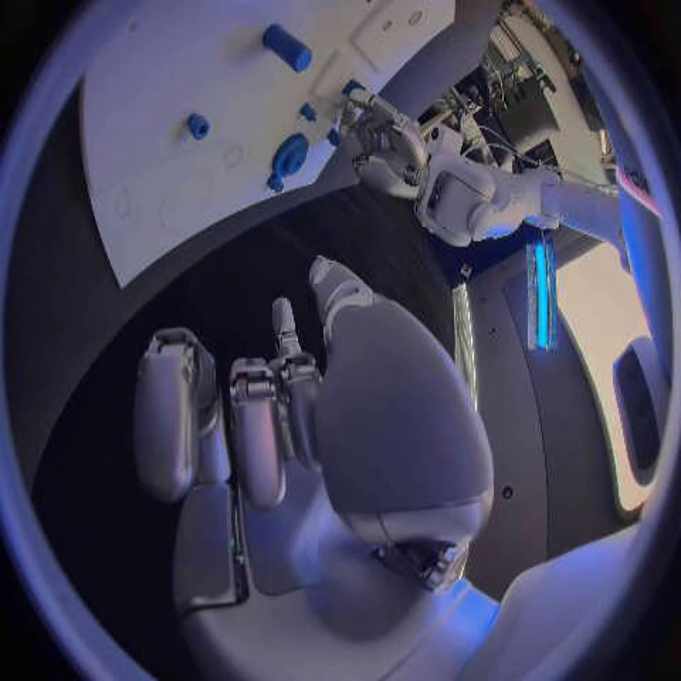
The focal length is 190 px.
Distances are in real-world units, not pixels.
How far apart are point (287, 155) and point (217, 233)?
15.9 centimetres

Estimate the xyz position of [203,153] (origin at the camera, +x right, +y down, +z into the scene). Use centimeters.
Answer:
(-12.1, -13.6, 11.6)

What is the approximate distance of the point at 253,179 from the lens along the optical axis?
0.212 meters

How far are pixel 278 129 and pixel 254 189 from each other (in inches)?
3.35

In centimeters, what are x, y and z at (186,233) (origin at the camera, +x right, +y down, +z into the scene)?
(-18.1, -10.3, 17.5)

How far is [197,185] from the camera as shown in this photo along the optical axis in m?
0.139

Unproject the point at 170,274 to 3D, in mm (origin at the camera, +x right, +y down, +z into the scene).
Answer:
(-243, -77, 211)

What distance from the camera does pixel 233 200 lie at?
21.2 centimetres

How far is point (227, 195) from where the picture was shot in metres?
0.193

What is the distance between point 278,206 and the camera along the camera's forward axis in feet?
1.261

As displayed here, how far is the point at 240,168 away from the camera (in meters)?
0.175

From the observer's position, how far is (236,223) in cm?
30.1

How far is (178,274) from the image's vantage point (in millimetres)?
228

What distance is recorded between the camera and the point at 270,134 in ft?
0.541
